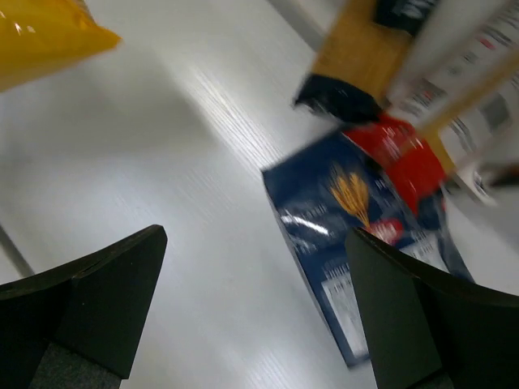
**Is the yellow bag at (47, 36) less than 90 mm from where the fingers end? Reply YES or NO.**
NO.

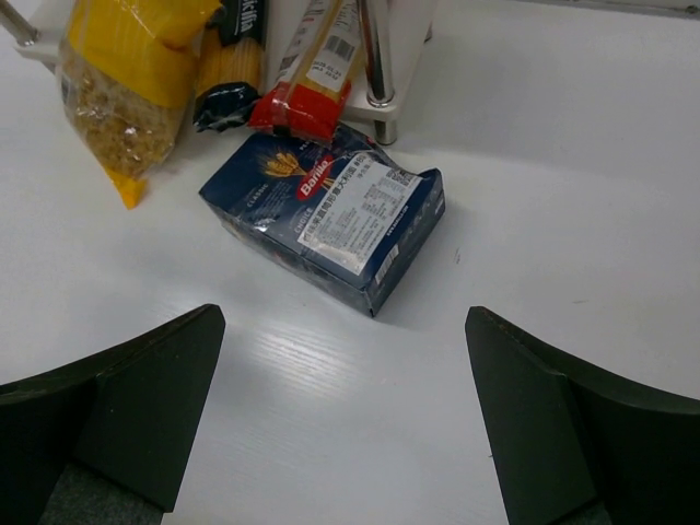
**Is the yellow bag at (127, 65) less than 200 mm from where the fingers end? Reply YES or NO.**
NO.

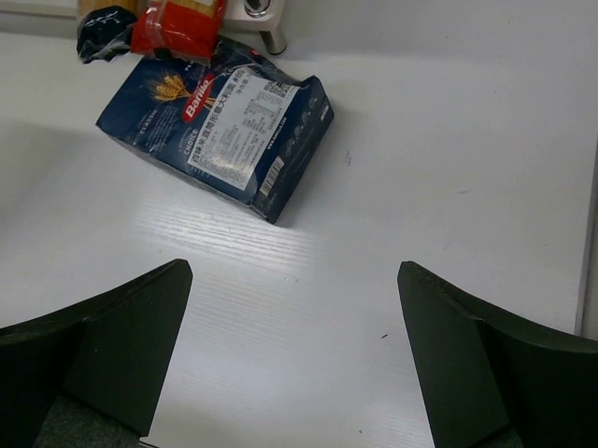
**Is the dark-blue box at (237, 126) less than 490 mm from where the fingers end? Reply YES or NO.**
YES.

